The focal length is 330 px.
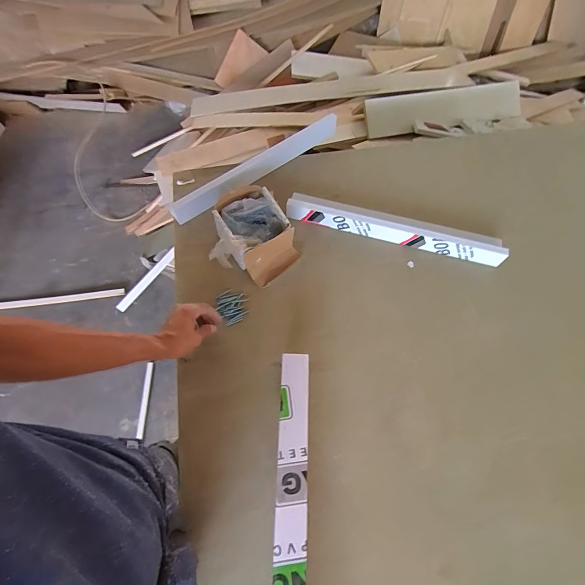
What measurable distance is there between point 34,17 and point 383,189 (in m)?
1.781

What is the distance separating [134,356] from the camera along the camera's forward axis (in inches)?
20.15

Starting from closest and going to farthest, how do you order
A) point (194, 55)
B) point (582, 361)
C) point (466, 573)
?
point (466, 573), point (582, 361), point (194, 55)

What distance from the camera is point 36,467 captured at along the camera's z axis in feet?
0.840

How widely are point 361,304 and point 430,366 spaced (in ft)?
0.580

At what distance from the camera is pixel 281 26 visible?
1.656 m

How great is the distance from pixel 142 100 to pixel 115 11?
53.6 cm

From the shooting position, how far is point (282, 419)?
54.3 centimetres

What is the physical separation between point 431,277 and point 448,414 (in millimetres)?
279

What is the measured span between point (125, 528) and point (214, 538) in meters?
0.238

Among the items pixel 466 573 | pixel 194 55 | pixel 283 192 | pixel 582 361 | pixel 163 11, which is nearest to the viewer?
pixel 466 573

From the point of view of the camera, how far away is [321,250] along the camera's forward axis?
29.77 inches

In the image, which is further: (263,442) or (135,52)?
(135,52)

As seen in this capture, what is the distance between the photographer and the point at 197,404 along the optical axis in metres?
0.612

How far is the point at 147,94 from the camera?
1.850 metres

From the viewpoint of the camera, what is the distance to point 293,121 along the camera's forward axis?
4.445ft

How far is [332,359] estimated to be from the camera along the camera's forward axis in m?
0.653

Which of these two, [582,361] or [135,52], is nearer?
[582,361]

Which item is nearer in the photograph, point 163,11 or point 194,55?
point 163,11

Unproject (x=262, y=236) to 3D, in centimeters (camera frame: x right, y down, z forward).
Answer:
(-6.5, -12.2, 72.2)

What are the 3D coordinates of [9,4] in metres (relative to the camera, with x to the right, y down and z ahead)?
(-1.220, -1.241, 1.441)

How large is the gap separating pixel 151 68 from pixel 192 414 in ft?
5.935

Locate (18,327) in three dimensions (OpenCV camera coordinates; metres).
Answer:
(-0.316, 0.040, 0.385)
